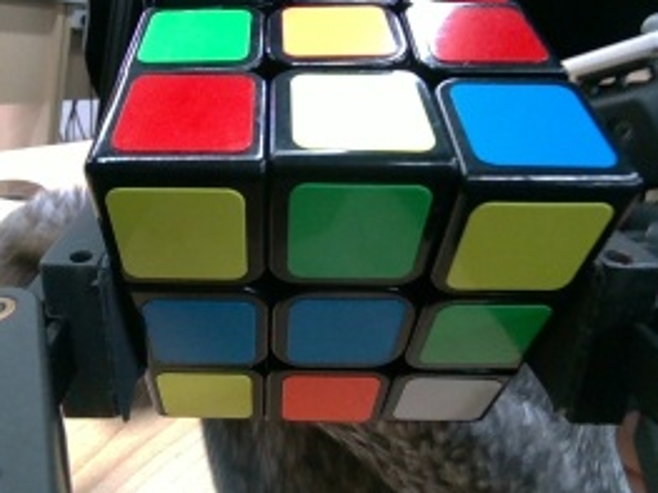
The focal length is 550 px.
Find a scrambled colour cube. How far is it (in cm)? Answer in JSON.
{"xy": [336, 198], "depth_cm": 6.5}
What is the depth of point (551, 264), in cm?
7.1
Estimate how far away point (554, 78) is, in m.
0.075
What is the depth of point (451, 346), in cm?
8.3
